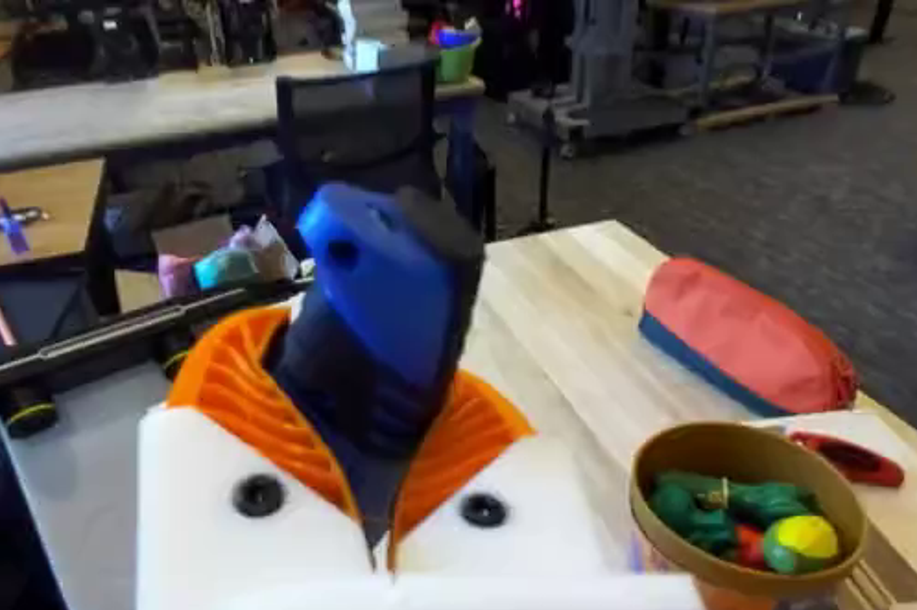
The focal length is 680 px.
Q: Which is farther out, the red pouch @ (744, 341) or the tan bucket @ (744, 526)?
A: Farther: the red pouch
